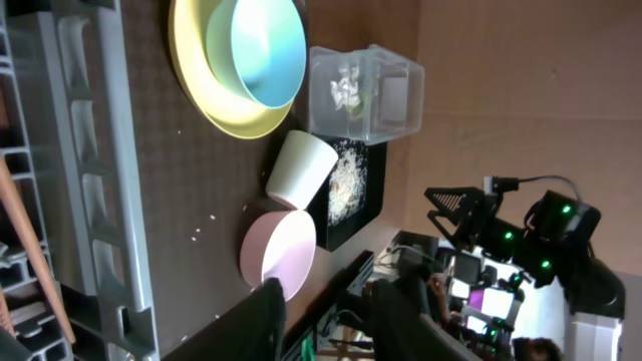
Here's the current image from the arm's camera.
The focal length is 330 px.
Q1. Is the robot's tool lined up with the white cup, allowing 4 cm of error?
A. Yes
B. No
A1. B. No

Q2. how much sideways and how much vertical for the gripper to target the blue bowl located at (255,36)
A. 7.1 cm left and 5.8 cm down
B. 7.1 cm right and 5.8 cm up
C. 7.1 cm right and 5.8 cm down
D. 7.1 cm left and 5.8 cm up
A2. D. 7.1 cm left and 5.8 cm up

Q3. depth from camera for the blue bowl
A. 34.4 cm
B. 21.4 cm
A3. A. 34.4 cm

Q4. Estimate how much forward motion is left before the fingertips draw level with the white cup.
A. 60.1 cm
B. 30.8 cm
A4. B. 30.8 cm

